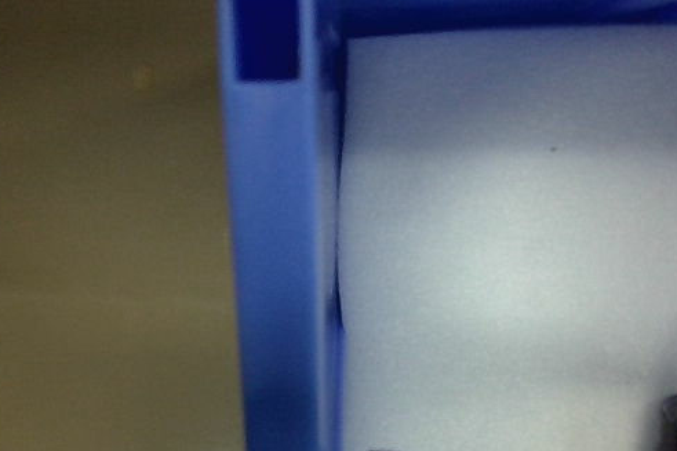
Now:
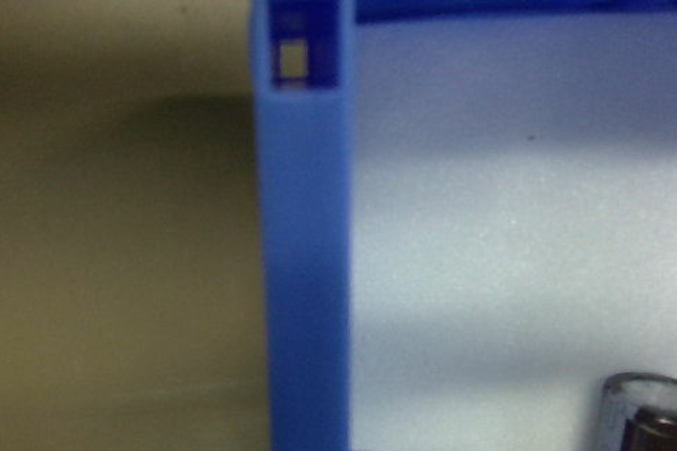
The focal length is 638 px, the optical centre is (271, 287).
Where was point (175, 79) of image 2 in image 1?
out of view
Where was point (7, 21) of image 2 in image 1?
out of view
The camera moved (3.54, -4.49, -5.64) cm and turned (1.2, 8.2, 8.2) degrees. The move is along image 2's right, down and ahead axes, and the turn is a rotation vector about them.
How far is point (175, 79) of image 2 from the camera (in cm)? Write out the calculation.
Same point in image 1: out of view, so can't triangulate
Depth by eye ≈ 24.9 cm
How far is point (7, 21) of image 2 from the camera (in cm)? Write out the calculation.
Same point in image 1: out of view, so can't triangulate
Depth by eye ≈ 24.1 cm
